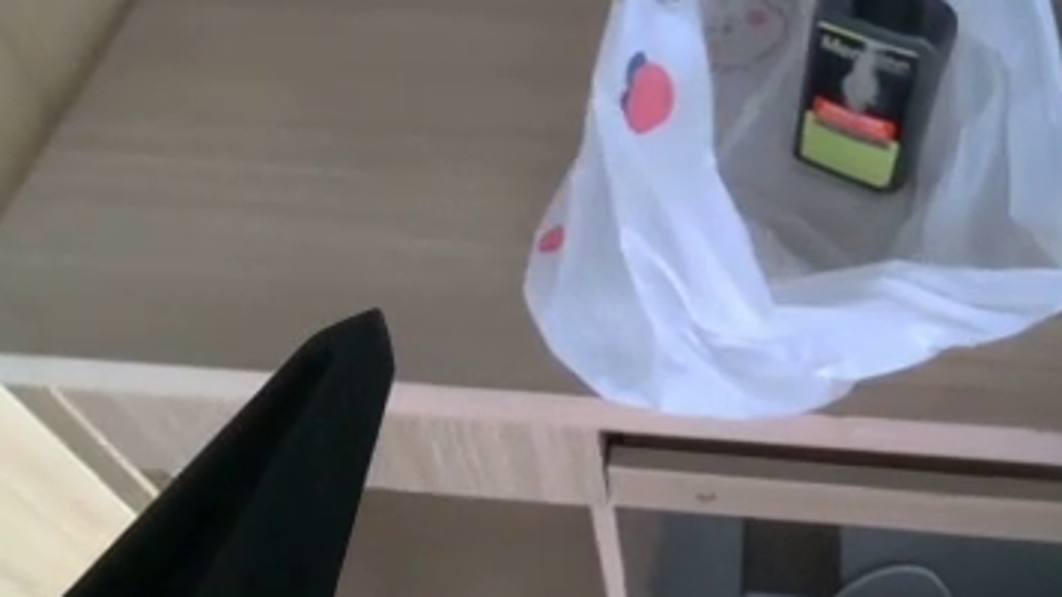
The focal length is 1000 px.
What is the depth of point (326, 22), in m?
0.61
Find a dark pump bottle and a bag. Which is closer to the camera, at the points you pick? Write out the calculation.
Dark pump bottle: pixel (881, 22), depth ≈ 45.0 cm
Bag: pixel (741, 285), depth ≈ 36.3 cm
Comparison: 36.3 < 45.0
Closer: bag
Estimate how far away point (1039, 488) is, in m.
0.53
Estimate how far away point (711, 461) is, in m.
0.55
